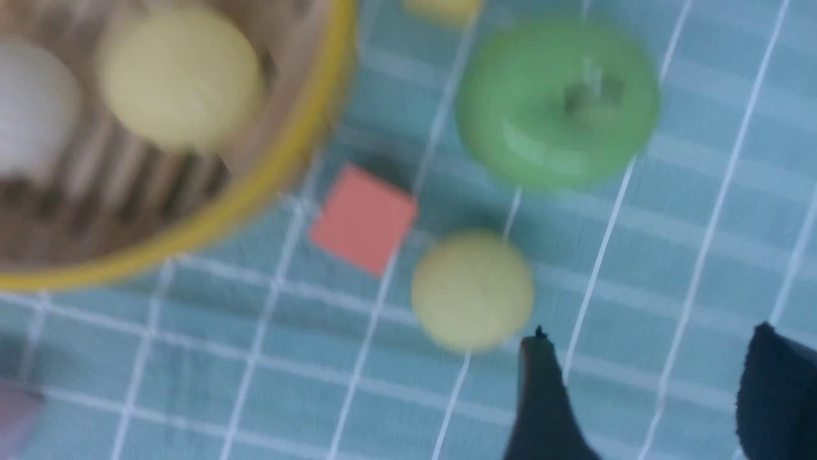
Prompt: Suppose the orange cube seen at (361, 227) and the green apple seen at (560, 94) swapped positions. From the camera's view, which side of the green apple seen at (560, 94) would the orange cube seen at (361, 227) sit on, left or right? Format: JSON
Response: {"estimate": "right"}

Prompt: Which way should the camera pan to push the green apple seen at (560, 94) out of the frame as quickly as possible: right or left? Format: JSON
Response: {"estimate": "left"}

